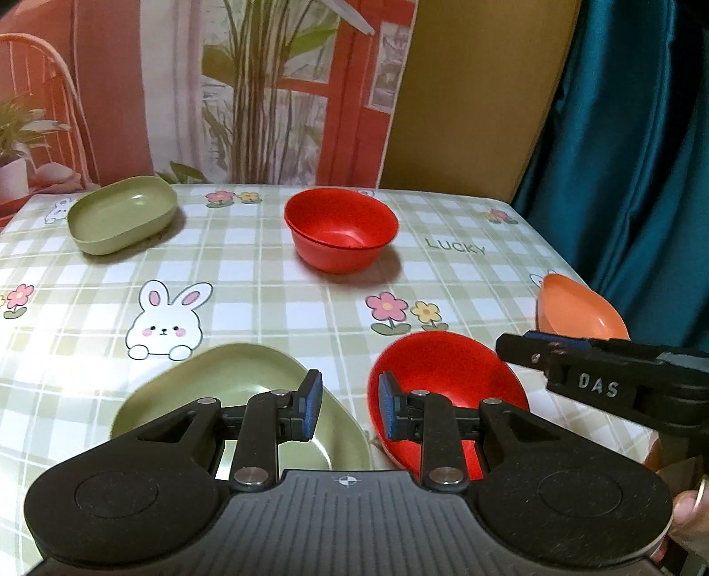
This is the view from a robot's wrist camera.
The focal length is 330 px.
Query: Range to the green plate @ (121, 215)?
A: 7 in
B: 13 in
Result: B
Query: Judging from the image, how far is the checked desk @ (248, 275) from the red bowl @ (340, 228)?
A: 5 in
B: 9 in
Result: A
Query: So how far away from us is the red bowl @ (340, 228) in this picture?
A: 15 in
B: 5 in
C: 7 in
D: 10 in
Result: A
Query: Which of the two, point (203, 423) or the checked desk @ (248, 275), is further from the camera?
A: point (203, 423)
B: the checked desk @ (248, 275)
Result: B
